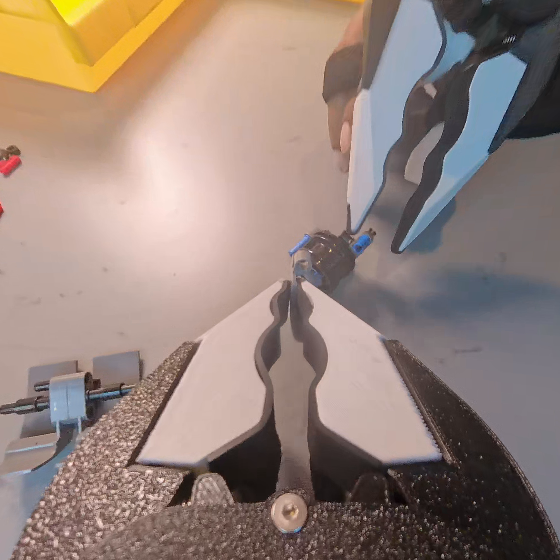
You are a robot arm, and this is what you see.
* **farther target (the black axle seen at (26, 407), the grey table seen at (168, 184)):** the grey table
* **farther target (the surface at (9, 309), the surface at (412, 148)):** the surface at (412, 148)
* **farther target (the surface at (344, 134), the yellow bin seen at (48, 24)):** the yellow bin seen at (48, 24)
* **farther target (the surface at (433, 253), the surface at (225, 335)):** the surface at (433, 253)
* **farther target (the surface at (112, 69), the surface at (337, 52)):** the surface at (112, 69)
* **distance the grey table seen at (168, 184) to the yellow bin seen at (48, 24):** 132 millimeters
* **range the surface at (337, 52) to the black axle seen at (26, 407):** 244 millimeters
